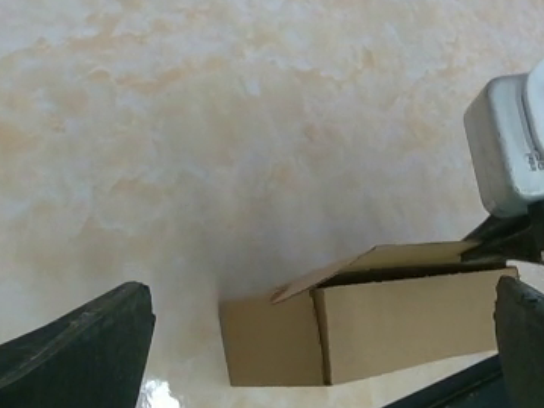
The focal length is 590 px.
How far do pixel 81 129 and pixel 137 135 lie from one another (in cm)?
3.3

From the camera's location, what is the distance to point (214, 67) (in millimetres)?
419

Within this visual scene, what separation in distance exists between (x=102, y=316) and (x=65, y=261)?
0.22 m

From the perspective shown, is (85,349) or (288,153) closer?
(85,349)

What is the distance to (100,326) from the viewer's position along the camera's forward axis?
11.7 centimetres

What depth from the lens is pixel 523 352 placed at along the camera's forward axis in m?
0.12

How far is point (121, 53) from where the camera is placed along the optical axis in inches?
15.02

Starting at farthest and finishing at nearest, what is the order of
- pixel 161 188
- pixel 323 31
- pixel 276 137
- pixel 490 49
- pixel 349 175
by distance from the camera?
pixel 490 49 → pixel 323 31 → pixel 349 175 → pixel 276 137 → pixel 161 188

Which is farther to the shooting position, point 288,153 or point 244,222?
point 288,153

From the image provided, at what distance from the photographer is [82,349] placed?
0.11 metres

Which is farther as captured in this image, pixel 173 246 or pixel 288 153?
pixel 288 153

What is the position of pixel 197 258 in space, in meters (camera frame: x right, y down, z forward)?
(-0.045, 0.034, 0.369)

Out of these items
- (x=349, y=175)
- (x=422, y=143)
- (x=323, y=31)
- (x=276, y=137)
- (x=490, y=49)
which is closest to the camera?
(x=276, y=137)

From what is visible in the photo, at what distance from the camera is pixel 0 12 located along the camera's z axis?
0.35 metres

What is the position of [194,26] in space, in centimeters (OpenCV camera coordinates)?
(-5.3, -12.3, 42.0)

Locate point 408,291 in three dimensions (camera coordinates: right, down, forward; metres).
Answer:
(0.075, 0.048, 0.320)

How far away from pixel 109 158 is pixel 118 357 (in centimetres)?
24.5

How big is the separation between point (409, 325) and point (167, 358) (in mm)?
138

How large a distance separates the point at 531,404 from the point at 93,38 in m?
0.34

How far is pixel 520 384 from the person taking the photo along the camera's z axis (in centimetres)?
12.3

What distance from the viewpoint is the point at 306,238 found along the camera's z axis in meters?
0.42

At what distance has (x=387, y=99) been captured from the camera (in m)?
0.51

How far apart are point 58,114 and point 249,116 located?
0.13m
